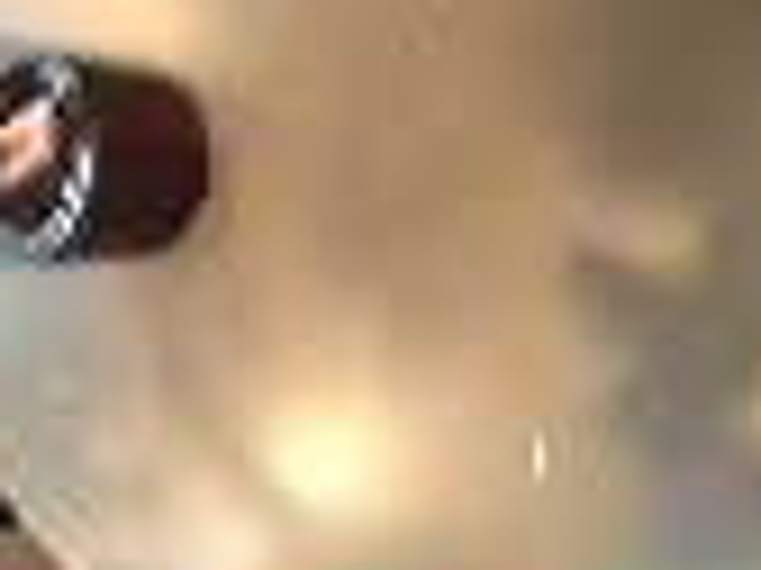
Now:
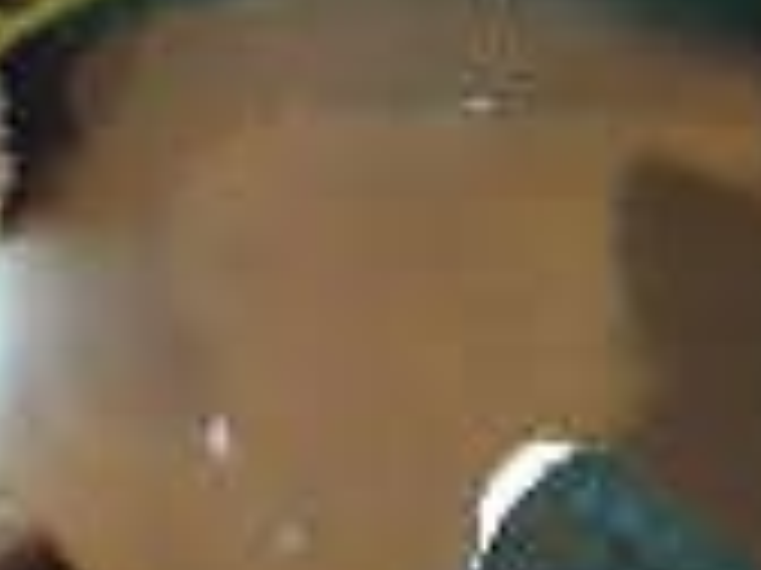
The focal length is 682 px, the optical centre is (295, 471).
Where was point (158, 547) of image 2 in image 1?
[308, 40]
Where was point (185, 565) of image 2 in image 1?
[332, 47]
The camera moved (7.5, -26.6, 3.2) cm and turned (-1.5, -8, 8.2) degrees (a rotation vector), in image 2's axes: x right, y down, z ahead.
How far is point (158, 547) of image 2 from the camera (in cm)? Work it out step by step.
Same point in image 1: (308, 40)
Lens distortion: too large to triangulate
Estimated depth ≈ 27.9 cm
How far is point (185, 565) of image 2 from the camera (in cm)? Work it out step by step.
Same point in image 1: (332, 47)
Lens distortion: too large to triangulate
Estimated depth ≈ 27.3 cm
